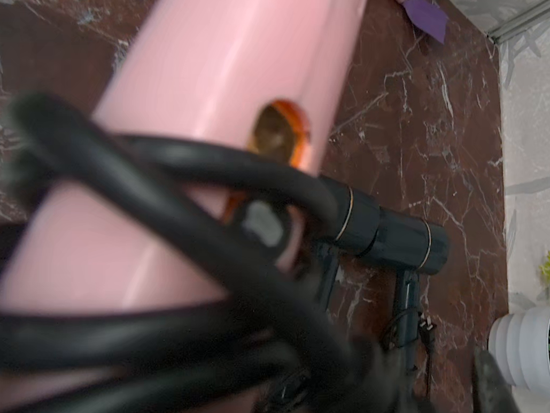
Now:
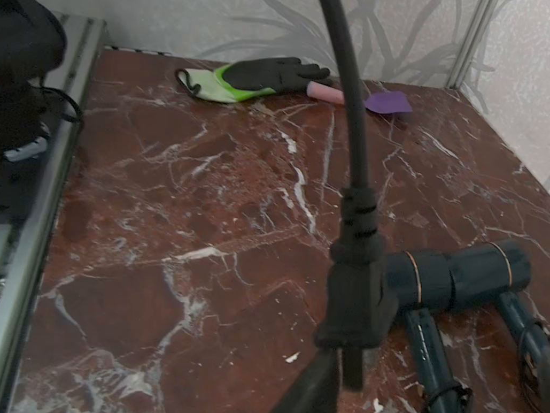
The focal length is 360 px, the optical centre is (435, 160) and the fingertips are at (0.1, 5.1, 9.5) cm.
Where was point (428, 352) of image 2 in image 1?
[319, 281]
